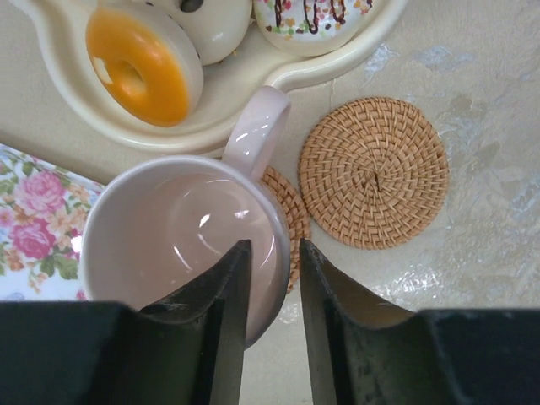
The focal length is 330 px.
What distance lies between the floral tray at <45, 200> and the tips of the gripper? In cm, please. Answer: 18 cm
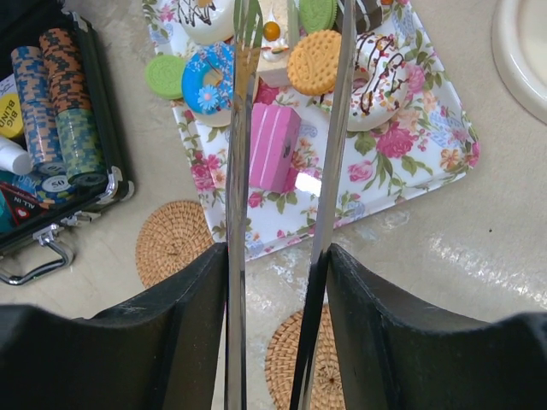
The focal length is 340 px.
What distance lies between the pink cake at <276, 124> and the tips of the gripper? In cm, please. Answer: 14 cm
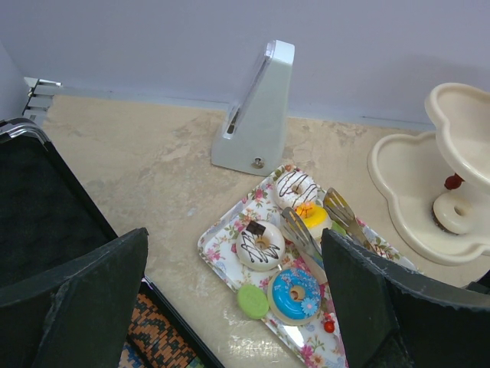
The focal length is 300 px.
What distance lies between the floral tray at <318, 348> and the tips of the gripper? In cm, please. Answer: 30 cm
